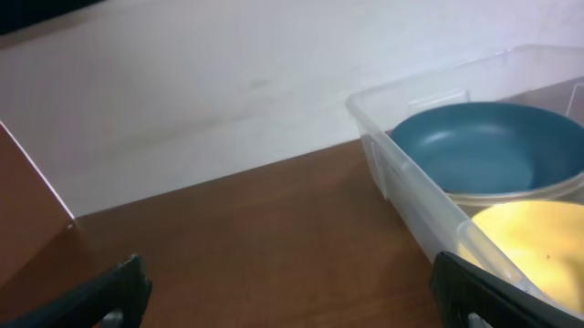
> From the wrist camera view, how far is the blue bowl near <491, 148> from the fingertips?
Roughly 40.6 centimetres
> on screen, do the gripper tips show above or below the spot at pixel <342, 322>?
Above
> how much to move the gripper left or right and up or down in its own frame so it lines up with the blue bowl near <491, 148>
Right by 26.7 centimetres, down by 8.2 centimetres
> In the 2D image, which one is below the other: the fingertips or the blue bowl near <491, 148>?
The fingertips
